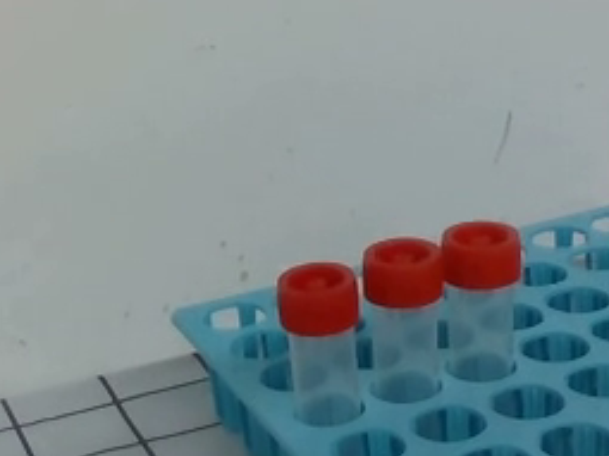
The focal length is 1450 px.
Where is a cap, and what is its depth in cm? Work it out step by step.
Location: (316, 292)
Endpoints: (278, 299), (357, 299)
Apparent size = 357 - 278 = 79 px
Physical size ≈ 2.8 cm
Distance = focal length · physical size / apparent size = 1450 · 2.8 / 79 = 51.4 cm
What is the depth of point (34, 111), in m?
0.647
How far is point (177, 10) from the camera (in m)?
0.653
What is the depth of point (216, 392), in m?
0.649
